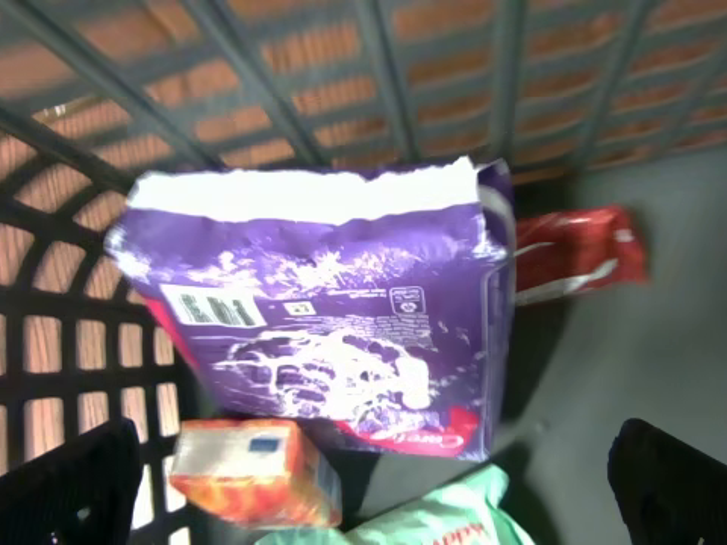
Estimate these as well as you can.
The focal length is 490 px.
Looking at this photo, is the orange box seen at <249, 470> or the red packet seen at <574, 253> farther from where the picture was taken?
red packet
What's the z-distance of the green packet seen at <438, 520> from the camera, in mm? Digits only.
215
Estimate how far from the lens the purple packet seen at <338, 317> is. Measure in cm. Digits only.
15.3
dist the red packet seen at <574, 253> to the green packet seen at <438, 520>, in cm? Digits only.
13.5
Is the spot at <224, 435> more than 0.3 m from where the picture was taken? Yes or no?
No.
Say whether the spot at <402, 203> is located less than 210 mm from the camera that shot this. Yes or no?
Yes.
